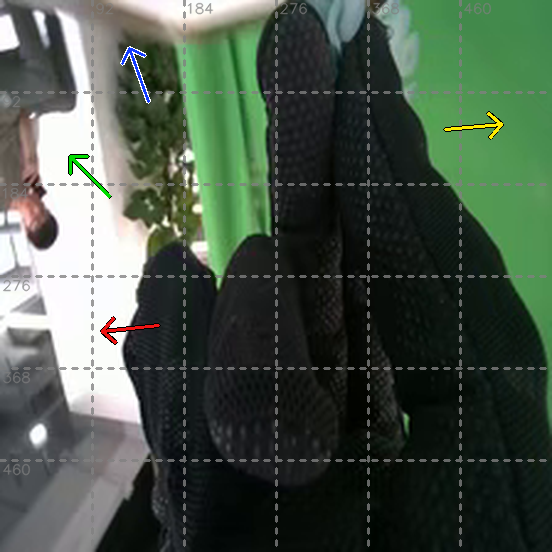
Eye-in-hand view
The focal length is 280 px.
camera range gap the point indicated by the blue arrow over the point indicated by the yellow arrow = 1.62 meters
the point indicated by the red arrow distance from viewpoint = 2.88 meters
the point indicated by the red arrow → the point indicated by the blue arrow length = 1.61 meters
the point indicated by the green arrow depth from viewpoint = 2.55 meters
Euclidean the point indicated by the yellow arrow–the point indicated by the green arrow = 3.14 meters
